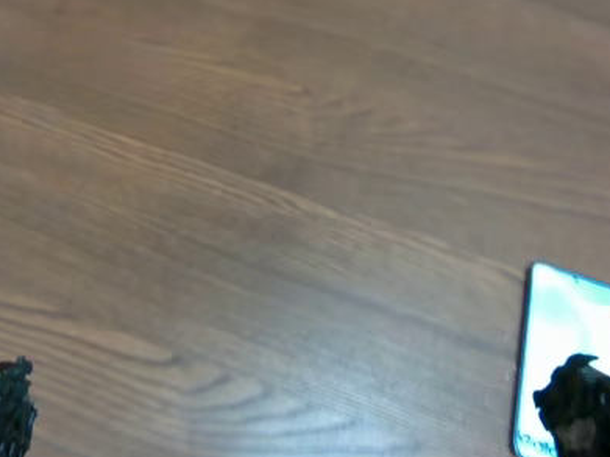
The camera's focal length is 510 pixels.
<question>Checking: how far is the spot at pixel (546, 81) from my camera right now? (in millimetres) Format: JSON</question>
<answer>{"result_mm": 553}</answer>
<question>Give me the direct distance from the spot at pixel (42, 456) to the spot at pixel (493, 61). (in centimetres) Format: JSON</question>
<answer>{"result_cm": 55.2}</answer>
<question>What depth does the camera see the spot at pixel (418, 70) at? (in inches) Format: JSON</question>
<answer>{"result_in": 21.0}</answer>
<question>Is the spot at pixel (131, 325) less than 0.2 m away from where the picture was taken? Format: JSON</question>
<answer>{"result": false}</answer>
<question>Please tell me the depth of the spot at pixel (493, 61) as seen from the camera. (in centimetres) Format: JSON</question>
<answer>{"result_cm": 55.7}</answer>
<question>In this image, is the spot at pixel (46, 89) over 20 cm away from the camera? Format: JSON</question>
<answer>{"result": true}</answer>
